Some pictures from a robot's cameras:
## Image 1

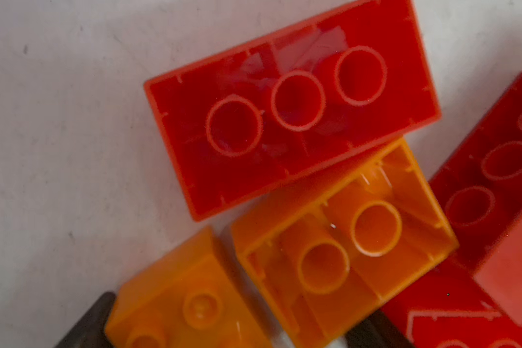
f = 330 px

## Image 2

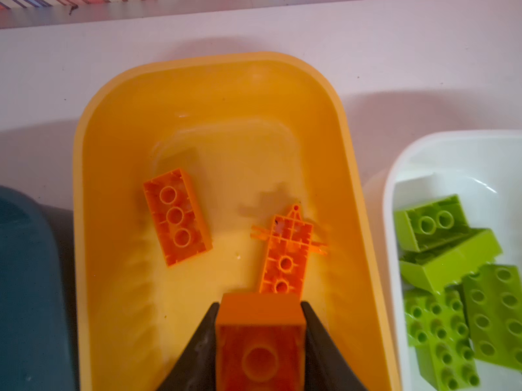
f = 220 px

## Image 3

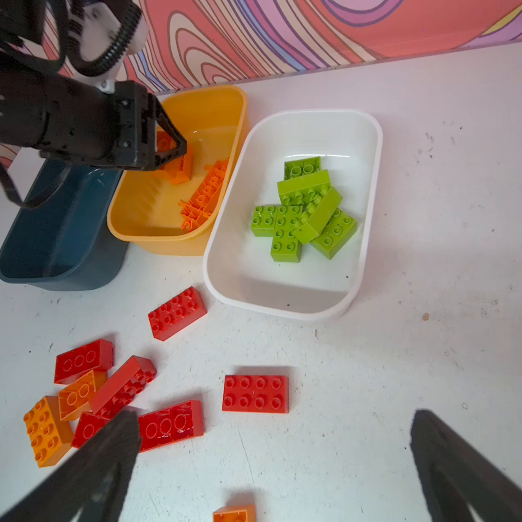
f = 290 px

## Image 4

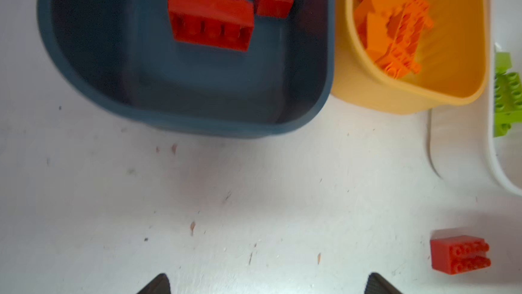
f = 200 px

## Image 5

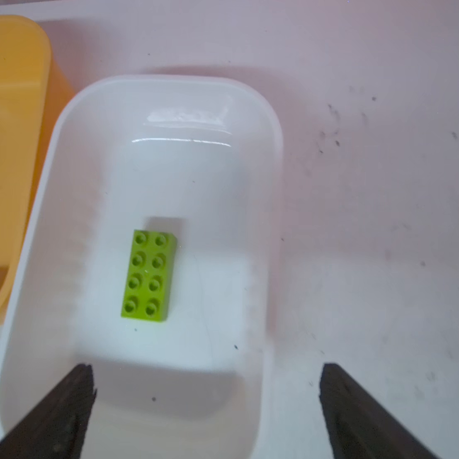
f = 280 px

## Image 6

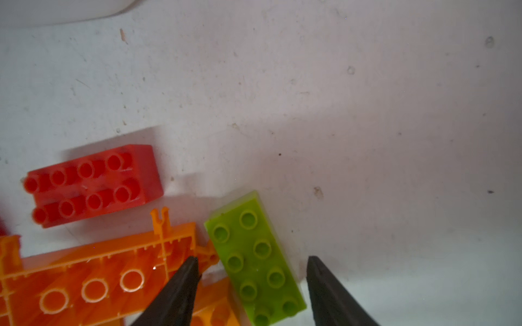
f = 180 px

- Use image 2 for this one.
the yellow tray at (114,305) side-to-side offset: Left by 0.09 m.
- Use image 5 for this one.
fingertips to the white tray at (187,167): Left by 0.01 m, up by 0.01 m, forward by 0.18 m.
